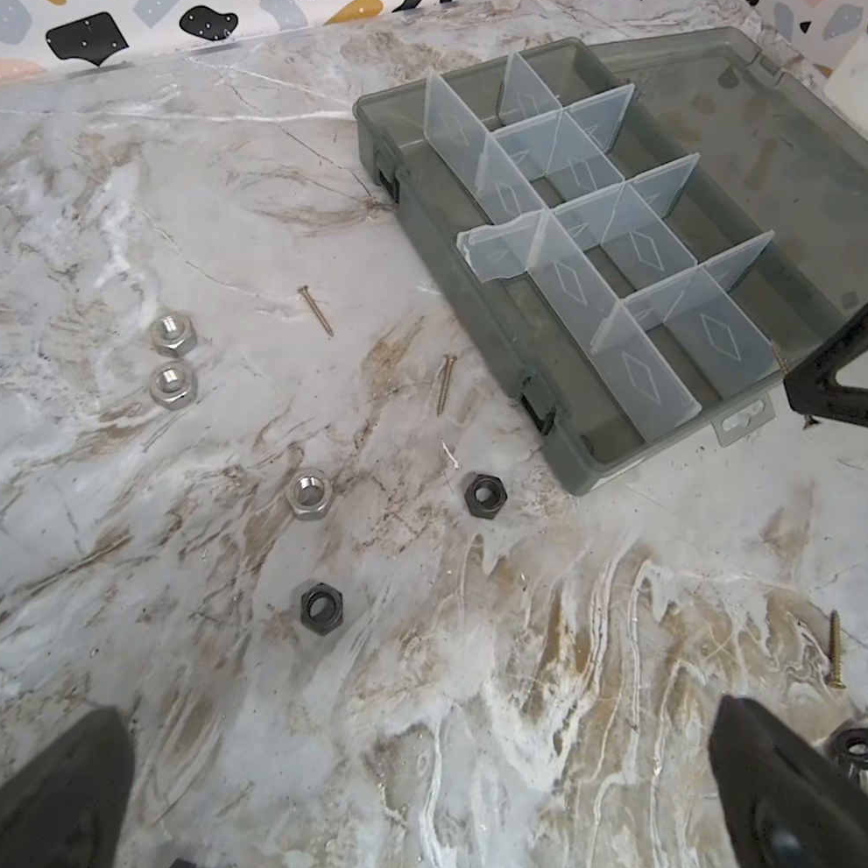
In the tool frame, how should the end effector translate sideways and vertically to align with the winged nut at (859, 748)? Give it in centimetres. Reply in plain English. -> In the gripper's own frame, pointing the fingers straight at the winged nut at (859, 748) calls for a shift of 21.6cm right and 18.2cm down.
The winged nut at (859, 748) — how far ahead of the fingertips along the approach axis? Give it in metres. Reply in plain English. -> Measured along the approach axis, the fingertips are short of the winged nut at (859, 748) by 0.126m.
